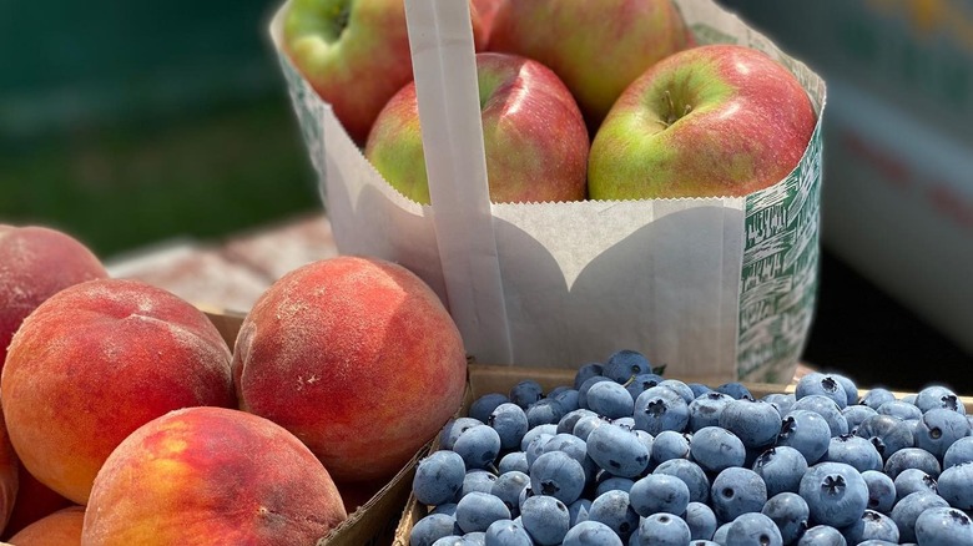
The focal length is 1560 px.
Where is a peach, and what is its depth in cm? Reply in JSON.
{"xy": [351, 363], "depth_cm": 47.3}
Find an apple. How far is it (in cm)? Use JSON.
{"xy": [702, 127], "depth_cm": 51.4}
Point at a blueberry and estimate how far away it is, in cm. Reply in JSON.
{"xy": [835, 494], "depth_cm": 41.2}
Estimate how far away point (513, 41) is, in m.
0.591
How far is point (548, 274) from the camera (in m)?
0.519
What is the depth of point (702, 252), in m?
0.505
